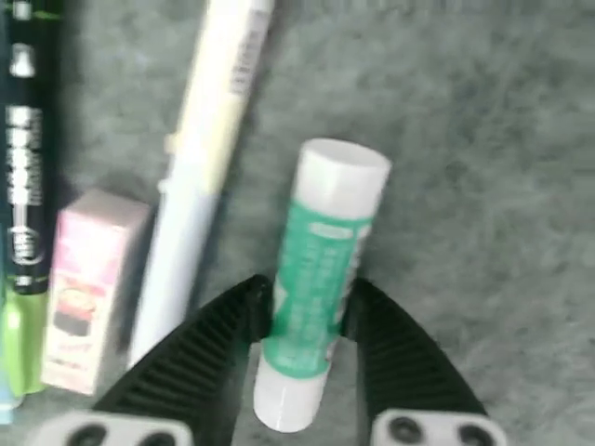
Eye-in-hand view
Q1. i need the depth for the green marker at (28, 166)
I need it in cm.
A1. 10.1 cm

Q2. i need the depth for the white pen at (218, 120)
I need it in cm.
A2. 9.0 cm

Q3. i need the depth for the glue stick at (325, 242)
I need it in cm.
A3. 9.6 cm

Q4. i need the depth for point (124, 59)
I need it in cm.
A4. 9.5 cm

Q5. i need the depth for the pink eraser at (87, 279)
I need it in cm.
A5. 10.6 cm

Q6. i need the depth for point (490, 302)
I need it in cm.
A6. 11.8 cm

